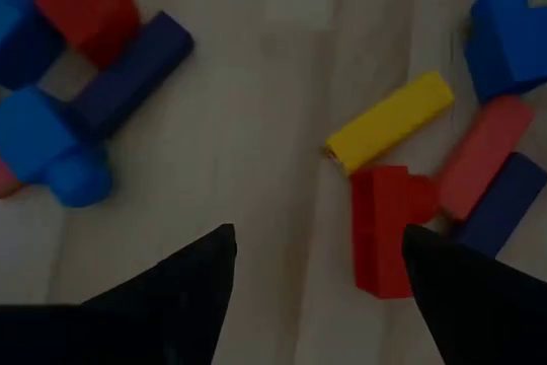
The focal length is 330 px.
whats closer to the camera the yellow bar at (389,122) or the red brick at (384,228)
red brick
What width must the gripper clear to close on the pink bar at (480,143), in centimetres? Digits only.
2.6
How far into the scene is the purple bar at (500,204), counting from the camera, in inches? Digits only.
7.0
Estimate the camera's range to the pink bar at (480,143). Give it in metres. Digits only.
0.183
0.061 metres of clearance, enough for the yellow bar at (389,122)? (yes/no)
Yes
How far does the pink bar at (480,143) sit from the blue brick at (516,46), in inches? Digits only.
2.1
